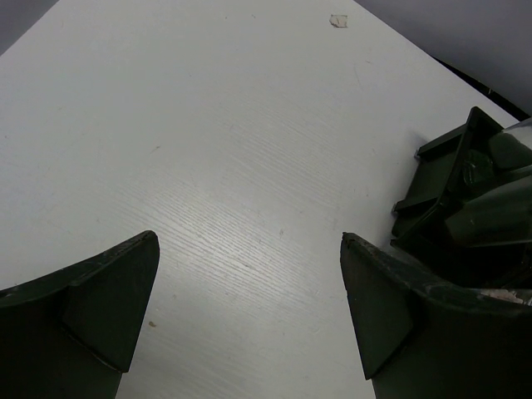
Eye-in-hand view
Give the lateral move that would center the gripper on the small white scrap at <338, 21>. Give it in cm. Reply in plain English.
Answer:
Just about 11.1 centimeters right.
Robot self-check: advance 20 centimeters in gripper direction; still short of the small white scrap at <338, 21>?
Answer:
Yes.
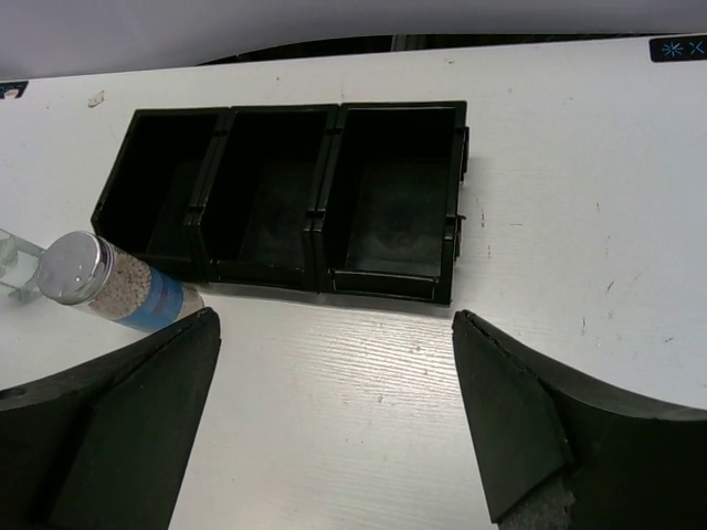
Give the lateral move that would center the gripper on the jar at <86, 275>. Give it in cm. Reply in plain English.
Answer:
Just about 19.5 centimeters left.
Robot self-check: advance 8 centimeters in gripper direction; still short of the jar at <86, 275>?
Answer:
Yes.
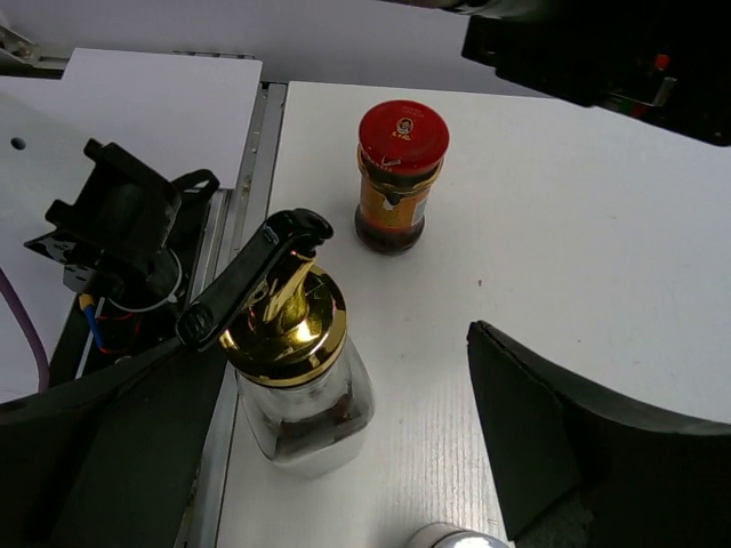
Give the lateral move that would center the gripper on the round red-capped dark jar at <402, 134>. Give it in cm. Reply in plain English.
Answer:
Just about 3.1 centimeters right.
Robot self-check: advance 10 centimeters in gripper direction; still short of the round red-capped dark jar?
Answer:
Yes.
